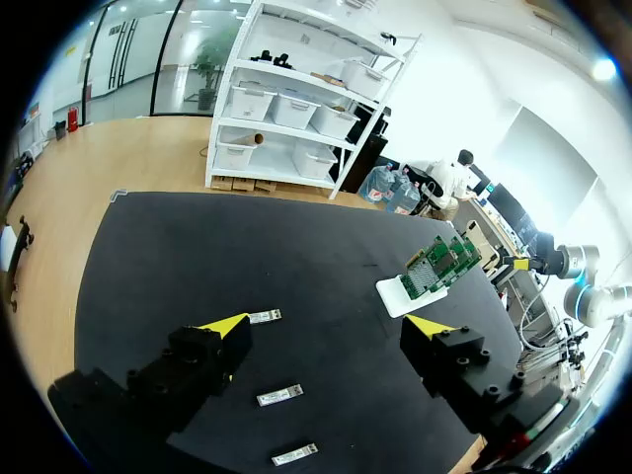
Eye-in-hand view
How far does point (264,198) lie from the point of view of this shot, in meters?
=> 0.430 meters
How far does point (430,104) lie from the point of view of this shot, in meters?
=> 1.892 meters
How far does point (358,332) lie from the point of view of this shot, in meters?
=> 0.310 meters
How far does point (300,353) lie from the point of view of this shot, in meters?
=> 0.251 meters
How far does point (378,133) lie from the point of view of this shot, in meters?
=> 1.863 meters
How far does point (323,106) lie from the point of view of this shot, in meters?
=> 1.306 meters
